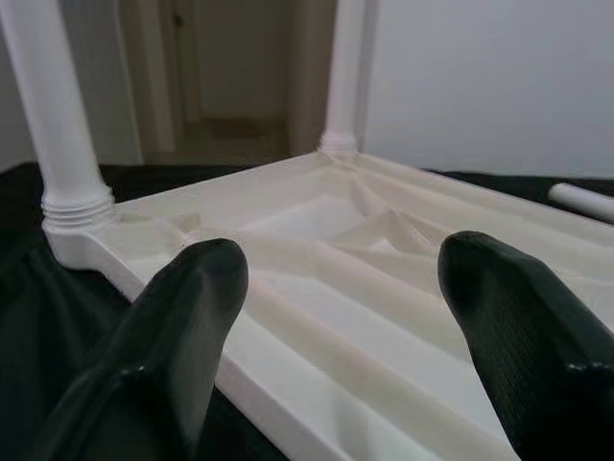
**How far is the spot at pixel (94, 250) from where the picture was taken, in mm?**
Maybe 294 millimeters.

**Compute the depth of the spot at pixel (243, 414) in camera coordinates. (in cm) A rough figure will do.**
Maybe 19 centimeters.

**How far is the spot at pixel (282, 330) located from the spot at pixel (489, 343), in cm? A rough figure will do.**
That's roughly 16 centimeters.

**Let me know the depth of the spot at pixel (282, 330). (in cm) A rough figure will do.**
Roughly 23 centimeters from the viewpoint.

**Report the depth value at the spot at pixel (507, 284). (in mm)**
Roughly 73 millimeters from the viewpoint.

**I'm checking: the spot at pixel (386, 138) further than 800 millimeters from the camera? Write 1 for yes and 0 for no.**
0

